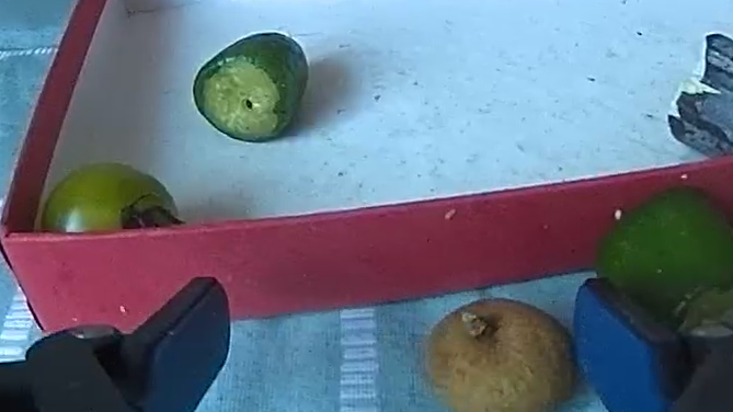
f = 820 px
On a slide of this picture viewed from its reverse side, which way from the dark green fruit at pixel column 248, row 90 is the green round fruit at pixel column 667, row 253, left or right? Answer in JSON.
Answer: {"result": "left"}
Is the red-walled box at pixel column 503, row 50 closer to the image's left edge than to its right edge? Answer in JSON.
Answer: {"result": "no"}
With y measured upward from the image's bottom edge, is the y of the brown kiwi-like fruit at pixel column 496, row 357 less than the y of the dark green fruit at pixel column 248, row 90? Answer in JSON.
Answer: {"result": "yes"}
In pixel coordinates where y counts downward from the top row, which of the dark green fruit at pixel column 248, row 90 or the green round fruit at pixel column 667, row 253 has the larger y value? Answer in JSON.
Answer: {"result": "the green round fruit"}
